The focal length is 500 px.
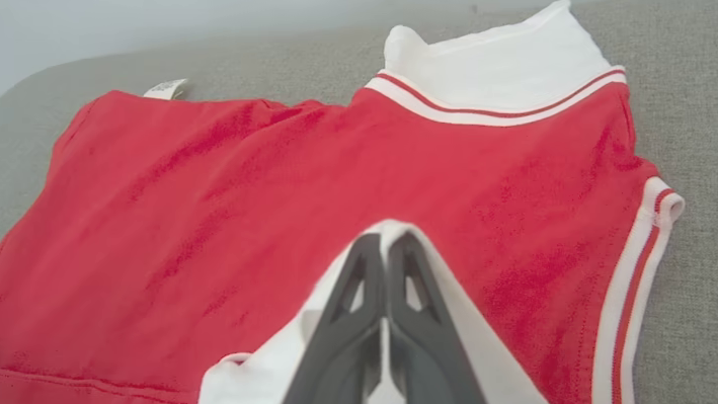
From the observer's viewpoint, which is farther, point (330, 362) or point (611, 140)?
point (611, 140)

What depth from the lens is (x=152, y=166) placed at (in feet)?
1.17

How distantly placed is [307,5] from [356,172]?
1.149 feet

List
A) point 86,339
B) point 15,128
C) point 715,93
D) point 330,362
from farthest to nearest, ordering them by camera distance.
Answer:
1. point 15,128
2. point 86,339
3. point 715,93
4. point 330,362

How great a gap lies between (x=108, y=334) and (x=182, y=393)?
74 millimetres

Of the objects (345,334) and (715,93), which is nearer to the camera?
(345,334)

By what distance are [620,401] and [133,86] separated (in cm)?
46.5

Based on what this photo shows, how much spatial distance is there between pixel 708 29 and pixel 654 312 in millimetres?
184

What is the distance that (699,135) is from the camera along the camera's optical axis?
223mm

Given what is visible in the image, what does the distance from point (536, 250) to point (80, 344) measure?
0.26 m

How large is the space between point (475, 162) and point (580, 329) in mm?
102

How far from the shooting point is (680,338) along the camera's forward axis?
0.17 m

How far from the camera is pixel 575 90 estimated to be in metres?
0.25

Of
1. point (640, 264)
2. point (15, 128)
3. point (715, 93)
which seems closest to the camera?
point (640, 264)

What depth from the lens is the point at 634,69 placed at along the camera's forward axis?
0.27m

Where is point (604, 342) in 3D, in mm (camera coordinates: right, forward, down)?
(96, 183, 55)

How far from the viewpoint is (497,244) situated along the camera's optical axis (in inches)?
8.79

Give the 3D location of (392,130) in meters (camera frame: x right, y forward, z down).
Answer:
(0.020, 0.293, -0.042)

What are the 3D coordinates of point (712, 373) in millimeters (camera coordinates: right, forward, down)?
(128, 165, 62)

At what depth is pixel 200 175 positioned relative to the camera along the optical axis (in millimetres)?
335

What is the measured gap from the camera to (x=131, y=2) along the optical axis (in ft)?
2.15

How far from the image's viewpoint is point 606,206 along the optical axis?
0.21 m

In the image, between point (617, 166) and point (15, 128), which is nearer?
point (617, 166)
